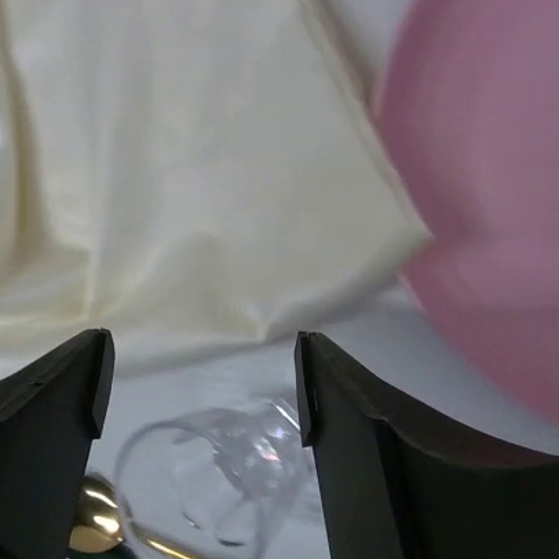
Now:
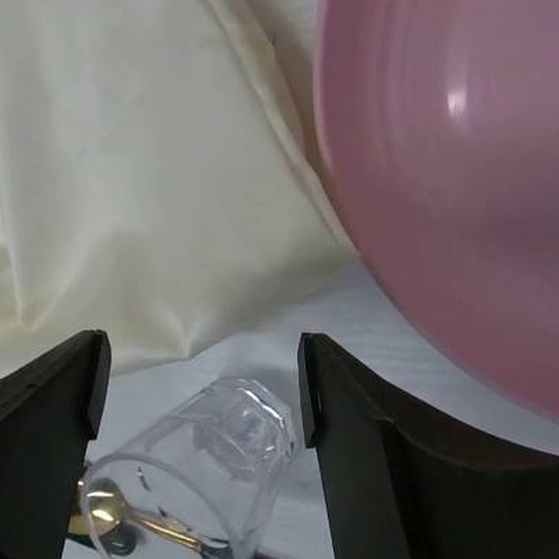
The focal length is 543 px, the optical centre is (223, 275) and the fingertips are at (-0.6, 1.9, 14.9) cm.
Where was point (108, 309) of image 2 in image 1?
[182, 301]
